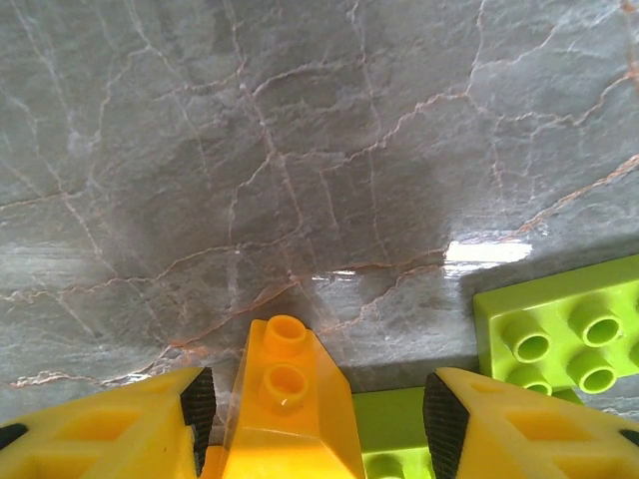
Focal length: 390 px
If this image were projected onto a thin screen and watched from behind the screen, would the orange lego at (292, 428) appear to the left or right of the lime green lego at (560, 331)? right
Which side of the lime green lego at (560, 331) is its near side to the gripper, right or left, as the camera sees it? left
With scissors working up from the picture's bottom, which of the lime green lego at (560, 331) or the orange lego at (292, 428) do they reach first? the orange lego
